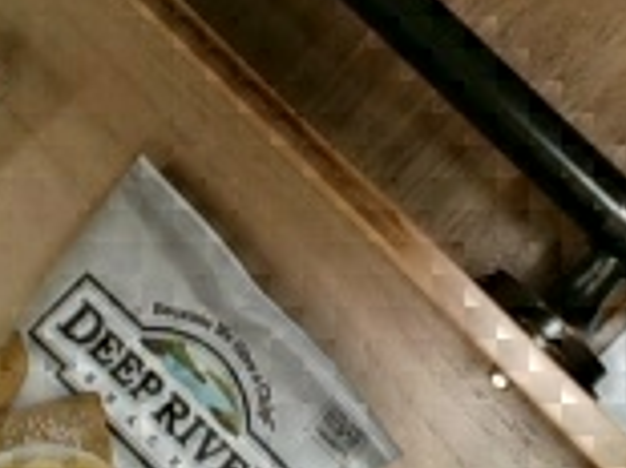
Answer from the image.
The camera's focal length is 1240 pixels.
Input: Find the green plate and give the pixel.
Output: The camera can't see the green plate from here.
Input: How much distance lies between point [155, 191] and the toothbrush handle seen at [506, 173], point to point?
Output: I can't tell, because I don't see any toothbrush handle.
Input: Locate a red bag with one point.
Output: I can't tell, because I don't see any red bag.
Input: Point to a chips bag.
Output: [163, 445]
